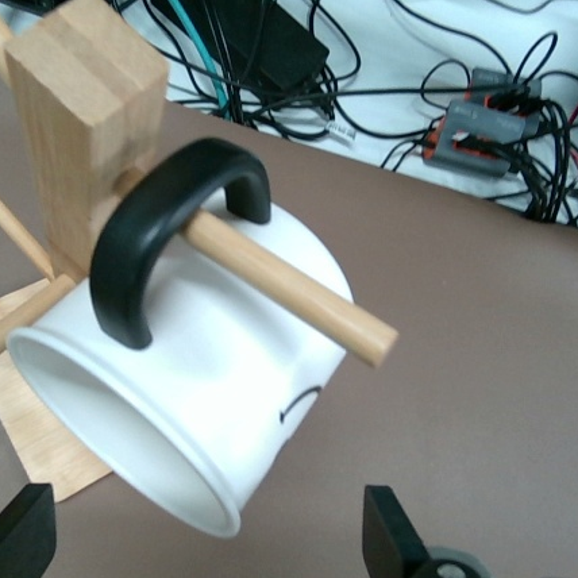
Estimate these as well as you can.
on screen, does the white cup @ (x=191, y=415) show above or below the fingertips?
above
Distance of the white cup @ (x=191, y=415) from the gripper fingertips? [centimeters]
4.6
